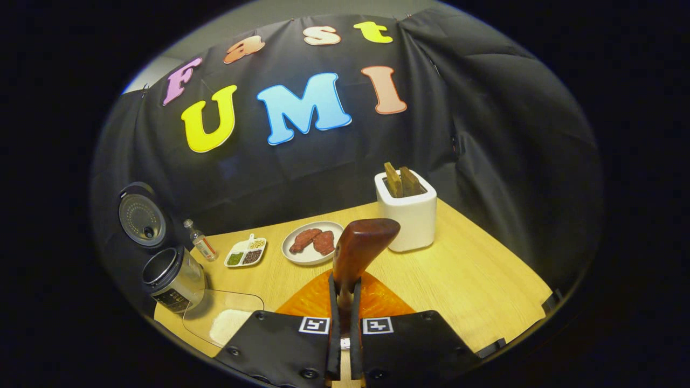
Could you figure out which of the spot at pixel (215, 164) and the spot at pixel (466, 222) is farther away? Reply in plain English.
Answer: The spot at pixel (215, 164), by depth.
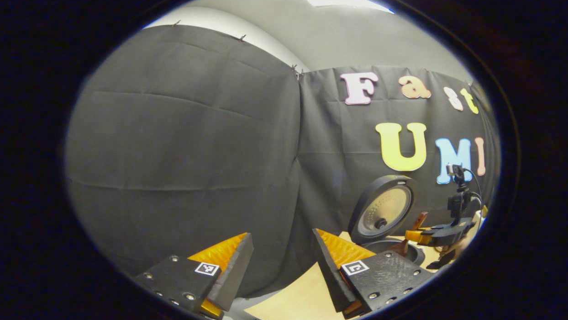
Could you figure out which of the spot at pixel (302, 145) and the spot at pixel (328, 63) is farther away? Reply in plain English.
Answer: The spot at pixel (328, 63), by depth.
